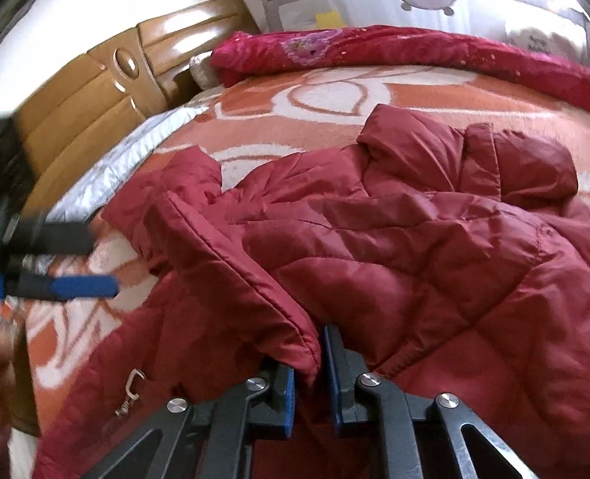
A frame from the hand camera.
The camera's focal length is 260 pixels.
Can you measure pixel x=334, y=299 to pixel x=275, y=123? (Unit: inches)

18.4 inches

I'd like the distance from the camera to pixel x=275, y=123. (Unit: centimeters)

49.8 centimeters

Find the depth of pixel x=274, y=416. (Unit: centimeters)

6.5 centimeters

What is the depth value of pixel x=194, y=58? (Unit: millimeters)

925 millimeters

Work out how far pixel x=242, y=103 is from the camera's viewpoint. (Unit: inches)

26.6 inches

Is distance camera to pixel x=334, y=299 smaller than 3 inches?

No

